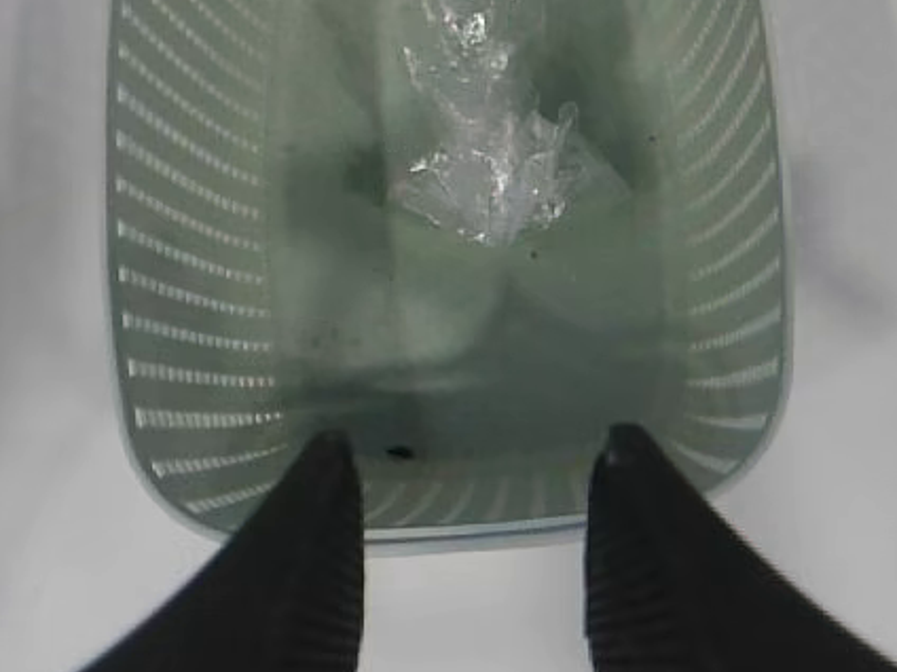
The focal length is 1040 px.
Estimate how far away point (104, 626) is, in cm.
30.8
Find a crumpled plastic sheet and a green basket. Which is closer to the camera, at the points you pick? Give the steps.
Crumpled plastic sheet: pixel (485, 155), depth ≈ 29.0 cm
Green basket: pixel (168, 305), depth ≈ 26.1 cm
Compare the depths: 26.1 < 29.0
Answer: green basket
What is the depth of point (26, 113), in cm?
35.2
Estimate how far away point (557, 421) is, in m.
0.307
